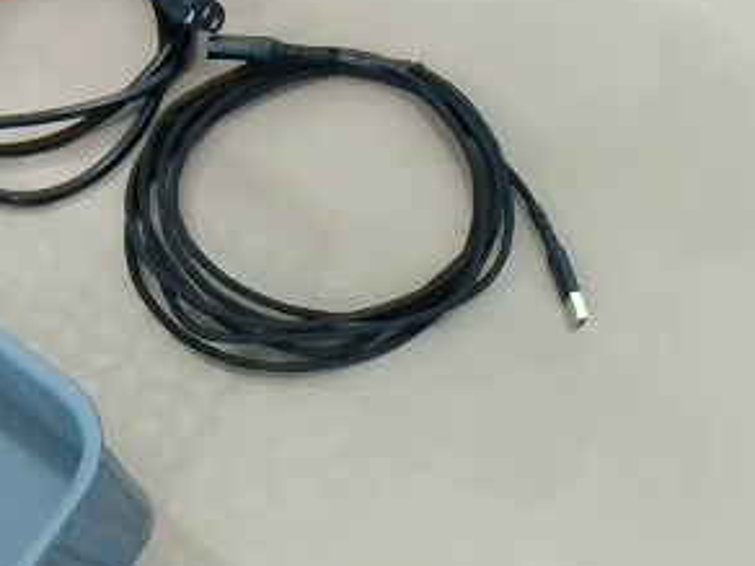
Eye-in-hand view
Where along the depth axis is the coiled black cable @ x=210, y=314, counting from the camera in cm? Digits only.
39.2

